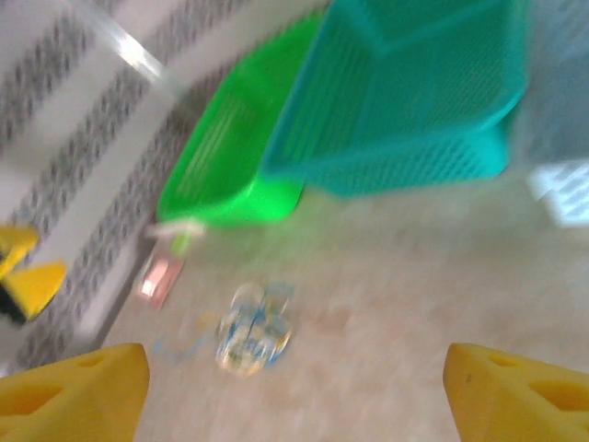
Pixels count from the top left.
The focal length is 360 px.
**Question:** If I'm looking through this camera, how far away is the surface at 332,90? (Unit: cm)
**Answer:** Approx. 49.6 cm.

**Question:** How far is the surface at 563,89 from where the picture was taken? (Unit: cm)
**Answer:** Approx. 32.3 cm.

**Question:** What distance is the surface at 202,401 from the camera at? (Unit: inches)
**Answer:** Approx. 16.8 in.

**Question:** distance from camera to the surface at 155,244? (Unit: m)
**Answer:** Approx. 0.760 m.

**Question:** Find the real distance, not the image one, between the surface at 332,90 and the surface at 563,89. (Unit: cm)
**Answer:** Approx. 26.5 cm.

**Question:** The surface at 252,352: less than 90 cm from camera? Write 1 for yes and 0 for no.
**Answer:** 1

